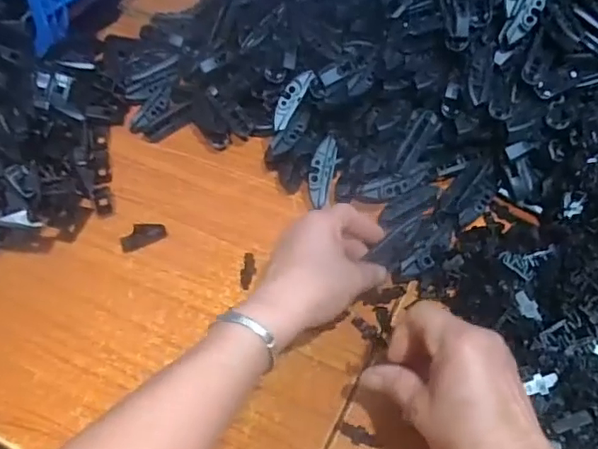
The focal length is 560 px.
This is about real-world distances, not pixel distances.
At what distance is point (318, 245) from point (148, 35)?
46.7 centimetres

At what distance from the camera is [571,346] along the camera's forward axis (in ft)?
1.28

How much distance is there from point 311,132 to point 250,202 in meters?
0.10

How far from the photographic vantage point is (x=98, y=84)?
2.205ft

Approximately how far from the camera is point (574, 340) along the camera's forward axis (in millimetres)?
389

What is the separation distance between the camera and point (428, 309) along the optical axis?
356mm

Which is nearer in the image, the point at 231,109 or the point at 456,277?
the point at 456,277

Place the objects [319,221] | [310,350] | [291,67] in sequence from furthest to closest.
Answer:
1. [291,67]
2. [310,350]
3. [319,221]

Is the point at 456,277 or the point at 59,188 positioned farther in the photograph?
the point at 59,188

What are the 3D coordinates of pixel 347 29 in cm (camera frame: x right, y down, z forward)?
(5.1, -20.4, 58.8)

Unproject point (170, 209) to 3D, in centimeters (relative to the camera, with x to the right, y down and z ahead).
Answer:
(-12.7, -1.5, 56.5)

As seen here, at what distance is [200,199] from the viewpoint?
0.57m

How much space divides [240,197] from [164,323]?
0.503 ft

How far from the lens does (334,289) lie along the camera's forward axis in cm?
39.1

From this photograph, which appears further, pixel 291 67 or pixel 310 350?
pixel 291 67

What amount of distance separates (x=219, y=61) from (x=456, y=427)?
1.541 feet

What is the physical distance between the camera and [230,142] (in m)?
0.62

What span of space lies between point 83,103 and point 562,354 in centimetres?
55.1

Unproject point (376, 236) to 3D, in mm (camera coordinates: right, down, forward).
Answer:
(67, 10, 480)

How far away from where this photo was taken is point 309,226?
407mm

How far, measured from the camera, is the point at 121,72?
2.268 feet

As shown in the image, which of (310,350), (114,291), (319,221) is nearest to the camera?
(319,221)

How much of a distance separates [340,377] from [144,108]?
38.0 centimetres
